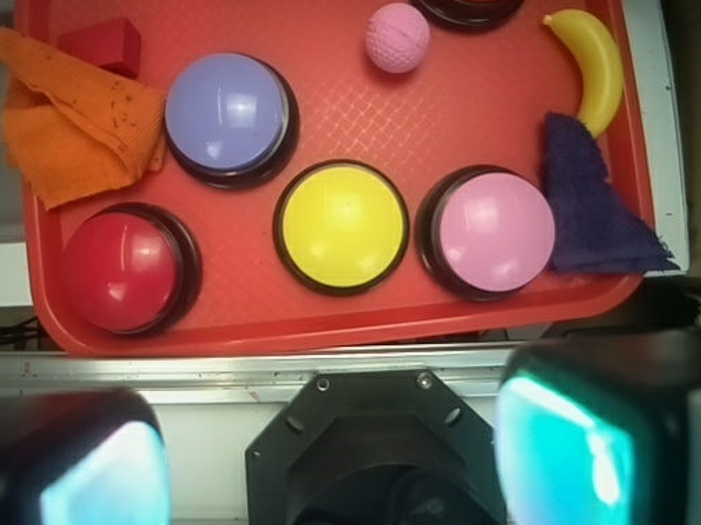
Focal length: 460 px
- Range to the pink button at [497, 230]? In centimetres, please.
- 27.8 centimeters
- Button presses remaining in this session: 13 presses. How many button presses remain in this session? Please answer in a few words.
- 13 presses remain.
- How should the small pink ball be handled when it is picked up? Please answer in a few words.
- Grip it gently and prevent rolling.
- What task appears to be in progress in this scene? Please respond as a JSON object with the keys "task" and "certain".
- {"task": "interacting with objects on a tray, possibly pressing one of the coloured buttons", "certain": false}
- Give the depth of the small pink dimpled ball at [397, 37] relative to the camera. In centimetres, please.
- 27.4 centimeters
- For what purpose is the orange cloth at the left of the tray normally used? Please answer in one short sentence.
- Such a cloth is normally used for wiping or cleaning surfaces.
